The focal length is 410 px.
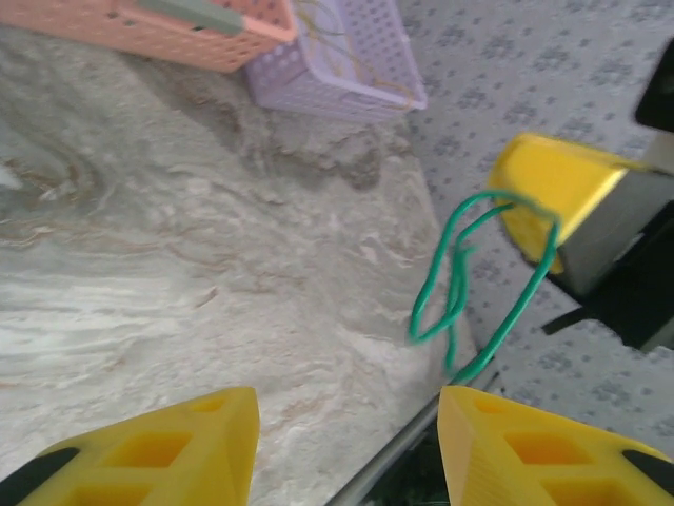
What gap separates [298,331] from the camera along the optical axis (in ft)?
1.247

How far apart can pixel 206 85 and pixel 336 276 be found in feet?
0.732

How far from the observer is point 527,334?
2.289 feet

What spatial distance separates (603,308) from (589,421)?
1.979 feet

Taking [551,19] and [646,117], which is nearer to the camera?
[646,117]

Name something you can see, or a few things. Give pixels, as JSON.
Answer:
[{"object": "green cable", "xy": [458, 285]}]

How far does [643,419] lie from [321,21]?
742 millimetres

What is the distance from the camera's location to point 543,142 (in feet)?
0.520

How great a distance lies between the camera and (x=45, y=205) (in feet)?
0.805

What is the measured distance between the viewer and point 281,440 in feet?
1.094

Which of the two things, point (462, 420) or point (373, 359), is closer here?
point (462, 420)

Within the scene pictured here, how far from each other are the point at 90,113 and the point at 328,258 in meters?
0.247

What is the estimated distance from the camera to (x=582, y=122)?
61.6 centimetres

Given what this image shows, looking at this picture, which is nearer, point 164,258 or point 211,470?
point 211,470

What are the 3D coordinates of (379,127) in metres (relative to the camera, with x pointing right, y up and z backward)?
(0.056, 0.189, -0.618)

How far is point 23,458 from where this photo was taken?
20.8cm

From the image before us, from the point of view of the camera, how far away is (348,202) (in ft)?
1.634

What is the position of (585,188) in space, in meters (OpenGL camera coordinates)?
(0.090, 0.024, -0.152)
